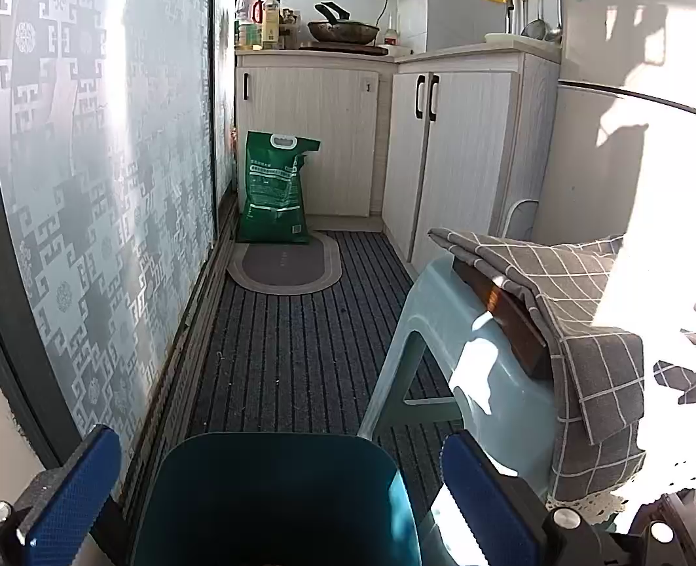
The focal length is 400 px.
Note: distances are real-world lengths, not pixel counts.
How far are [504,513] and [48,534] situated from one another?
0.324ft

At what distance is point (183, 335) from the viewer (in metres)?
0.734

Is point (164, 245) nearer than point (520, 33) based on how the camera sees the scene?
Yes

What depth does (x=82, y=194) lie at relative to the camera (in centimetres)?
32.7

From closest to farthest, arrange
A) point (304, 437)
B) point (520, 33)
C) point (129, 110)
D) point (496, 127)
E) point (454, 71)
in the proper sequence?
point (304, 437) < point (129, 110) < point (496, 127) < point (454, 71) < point (520, 33)

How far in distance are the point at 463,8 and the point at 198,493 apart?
173.2cm

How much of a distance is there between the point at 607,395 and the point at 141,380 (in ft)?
1.820

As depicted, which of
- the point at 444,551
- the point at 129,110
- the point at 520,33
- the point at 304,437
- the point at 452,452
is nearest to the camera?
the point at 452,452

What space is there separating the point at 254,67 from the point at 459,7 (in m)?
0.855

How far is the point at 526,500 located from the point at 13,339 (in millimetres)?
305

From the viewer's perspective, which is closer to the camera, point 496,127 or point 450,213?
point 496,127

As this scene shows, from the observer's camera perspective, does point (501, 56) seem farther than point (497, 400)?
Yes

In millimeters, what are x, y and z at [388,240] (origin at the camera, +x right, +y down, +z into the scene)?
(165, -172, 1609)

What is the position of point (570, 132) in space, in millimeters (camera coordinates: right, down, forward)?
(393, -261, 584)

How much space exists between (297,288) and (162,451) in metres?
0.728

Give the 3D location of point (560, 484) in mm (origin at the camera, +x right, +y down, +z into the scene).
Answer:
(151, 129, 221)

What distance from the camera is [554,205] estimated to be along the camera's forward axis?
655 millimetres

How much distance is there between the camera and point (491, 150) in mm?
748

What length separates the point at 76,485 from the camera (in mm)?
69

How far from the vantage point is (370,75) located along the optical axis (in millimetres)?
1379

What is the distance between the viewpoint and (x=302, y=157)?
146.4 centimetres

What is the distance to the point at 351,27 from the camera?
1.451 m

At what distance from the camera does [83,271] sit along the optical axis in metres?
0.337
